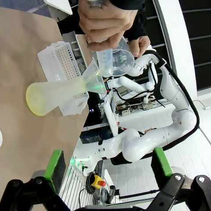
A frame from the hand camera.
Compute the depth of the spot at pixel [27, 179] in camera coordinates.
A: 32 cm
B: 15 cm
A
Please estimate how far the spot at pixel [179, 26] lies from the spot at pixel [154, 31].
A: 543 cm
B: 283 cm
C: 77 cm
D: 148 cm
C
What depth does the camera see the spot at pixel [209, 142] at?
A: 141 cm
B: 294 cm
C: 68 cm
B
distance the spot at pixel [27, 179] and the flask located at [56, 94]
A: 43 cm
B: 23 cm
B
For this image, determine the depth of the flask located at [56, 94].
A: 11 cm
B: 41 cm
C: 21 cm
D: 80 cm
B
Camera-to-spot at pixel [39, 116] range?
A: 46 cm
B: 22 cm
A
